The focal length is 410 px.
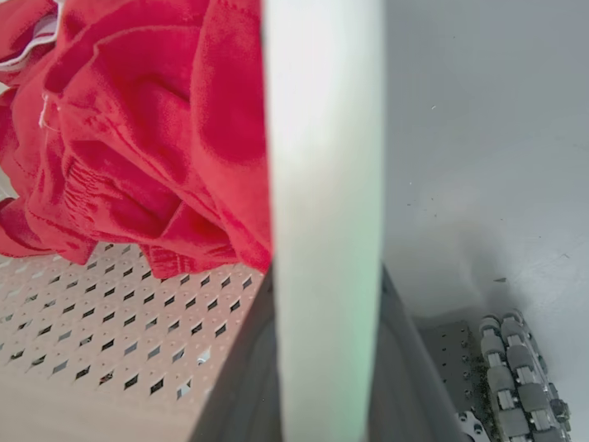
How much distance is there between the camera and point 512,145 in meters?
0.407

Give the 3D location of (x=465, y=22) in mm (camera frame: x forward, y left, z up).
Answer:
(384, -168, 196)

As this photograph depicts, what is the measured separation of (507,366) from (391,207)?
0.202 m

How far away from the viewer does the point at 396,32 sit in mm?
407

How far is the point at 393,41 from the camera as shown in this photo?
0.411 metres

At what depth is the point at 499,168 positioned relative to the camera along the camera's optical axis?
41.8 cm

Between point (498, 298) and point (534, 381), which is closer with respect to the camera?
point (534, 381)

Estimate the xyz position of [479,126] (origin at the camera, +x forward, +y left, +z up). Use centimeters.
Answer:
(41.1, -19.2, 9.9)

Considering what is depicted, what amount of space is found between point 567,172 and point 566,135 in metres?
0.038

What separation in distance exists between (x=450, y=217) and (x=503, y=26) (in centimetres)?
20.2

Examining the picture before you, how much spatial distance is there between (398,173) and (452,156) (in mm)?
60

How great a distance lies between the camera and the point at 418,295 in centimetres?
49.7

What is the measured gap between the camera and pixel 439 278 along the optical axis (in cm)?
48.1

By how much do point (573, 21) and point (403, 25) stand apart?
0.158 meters

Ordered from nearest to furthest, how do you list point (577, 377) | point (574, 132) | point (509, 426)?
point (509, 426), point (574, 132), point (577, 377)

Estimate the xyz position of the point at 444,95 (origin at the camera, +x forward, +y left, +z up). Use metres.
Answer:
(0.412, -0.155, 0.131)

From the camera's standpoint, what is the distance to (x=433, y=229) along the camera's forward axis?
0.463 meters

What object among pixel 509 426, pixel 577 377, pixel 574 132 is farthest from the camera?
pixel 577 377

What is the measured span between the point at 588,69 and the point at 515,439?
1.101 feet

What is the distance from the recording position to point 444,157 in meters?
0.432

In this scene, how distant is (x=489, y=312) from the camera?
1.563ft

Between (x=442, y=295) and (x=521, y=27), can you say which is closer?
(x=521, y=27)

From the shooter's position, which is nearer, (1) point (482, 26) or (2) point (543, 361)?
(1) point (482, 26)
